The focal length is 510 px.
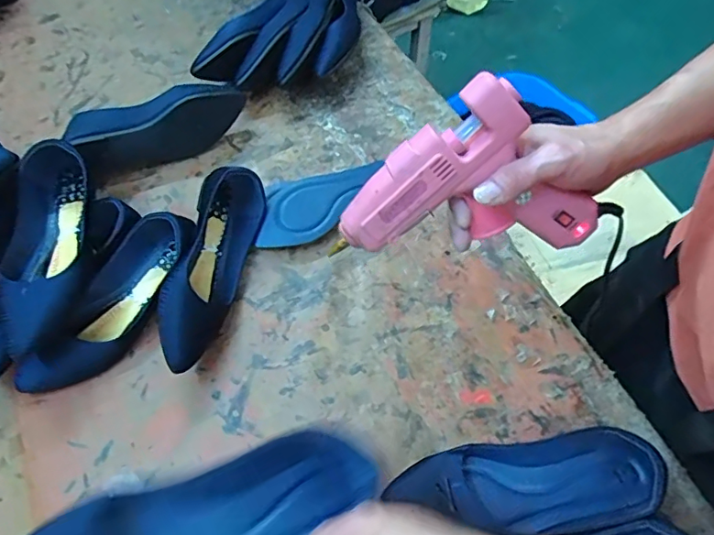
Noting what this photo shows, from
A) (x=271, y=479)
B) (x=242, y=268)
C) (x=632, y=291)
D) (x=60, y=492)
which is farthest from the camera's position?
(x=242, y=268)

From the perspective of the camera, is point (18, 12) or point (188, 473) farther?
point (18, 12)

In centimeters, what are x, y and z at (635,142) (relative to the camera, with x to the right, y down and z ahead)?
(20.7, -9.4, 39.6)

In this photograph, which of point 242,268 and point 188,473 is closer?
point 188,473

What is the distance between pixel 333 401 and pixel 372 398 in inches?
1.72

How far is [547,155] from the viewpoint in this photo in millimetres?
375

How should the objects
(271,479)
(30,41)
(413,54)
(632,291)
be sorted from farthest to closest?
1. (413,54)
2. (30,41)
3. (632,291)
4. (271,479)

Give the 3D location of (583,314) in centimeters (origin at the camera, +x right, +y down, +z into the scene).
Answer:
(32.1, 6.7, 75.1)

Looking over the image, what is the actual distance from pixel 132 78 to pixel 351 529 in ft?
2.574

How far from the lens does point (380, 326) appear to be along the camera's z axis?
0.614 m

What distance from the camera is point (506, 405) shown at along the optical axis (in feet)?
1.872

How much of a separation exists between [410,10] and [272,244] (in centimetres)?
89.1

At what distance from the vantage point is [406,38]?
136.0 centimetres

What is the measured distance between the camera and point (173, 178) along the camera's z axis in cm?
71.2

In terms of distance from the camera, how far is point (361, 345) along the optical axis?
602 millimetres

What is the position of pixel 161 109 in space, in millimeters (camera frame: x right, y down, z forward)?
(-261, -211, 668)

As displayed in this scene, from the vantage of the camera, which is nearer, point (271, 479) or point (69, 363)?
point (271, 479)

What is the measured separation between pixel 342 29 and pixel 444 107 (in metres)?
0.196

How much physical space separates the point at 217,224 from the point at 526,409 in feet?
1.394

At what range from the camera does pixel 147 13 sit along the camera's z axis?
89.9 centimetres

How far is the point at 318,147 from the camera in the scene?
736 mm

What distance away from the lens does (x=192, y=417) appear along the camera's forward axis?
0.553 metres

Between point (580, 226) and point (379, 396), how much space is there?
27.7 centimetres
